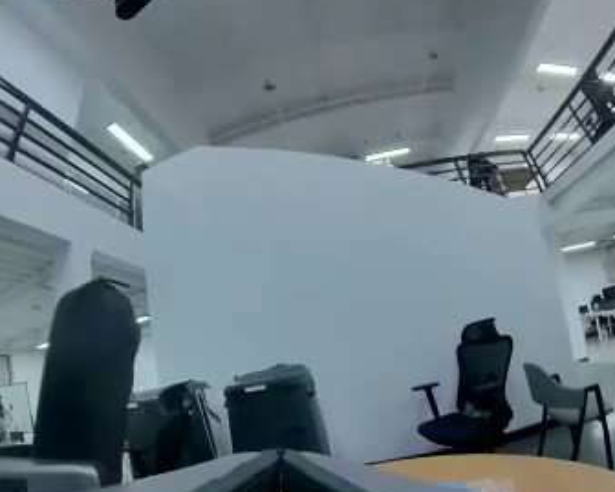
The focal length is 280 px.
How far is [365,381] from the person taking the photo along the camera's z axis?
6.463 ft

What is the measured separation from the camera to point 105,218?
7.385ft

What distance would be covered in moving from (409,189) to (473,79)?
4.538m

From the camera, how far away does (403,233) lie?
237.7cm

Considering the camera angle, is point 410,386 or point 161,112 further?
point 161,112

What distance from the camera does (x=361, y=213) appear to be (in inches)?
97.88

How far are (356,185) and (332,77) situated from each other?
384.7cm

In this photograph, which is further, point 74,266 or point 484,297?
point 484,297

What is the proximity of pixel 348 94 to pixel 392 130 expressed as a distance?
1.641 m

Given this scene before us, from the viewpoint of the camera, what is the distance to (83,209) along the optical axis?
201.6 centimetres

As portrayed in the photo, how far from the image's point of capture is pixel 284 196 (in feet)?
8.652

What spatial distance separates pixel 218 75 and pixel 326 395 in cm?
533.6

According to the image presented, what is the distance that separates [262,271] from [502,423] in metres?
2.172

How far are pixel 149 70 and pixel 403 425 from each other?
5595 millimetres

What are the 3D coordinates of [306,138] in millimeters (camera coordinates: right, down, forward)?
(-7, -2548, 6571)

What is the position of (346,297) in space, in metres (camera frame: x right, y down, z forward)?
(0.325, 0.412, 2.231)

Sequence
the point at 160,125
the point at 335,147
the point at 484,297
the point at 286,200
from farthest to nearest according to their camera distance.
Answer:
the point at 335,147, the point at 160,125, the point at 286,200, the point at 484,297

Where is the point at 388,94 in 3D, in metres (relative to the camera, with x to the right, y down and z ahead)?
(1.721, -3.284, 5.753)

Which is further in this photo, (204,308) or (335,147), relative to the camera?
(335,147)

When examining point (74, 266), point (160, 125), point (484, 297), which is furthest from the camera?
point (160, 125)

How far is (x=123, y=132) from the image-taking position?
4.436 m

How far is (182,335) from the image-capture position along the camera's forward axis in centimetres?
228.1

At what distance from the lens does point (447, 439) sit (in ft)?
4.401
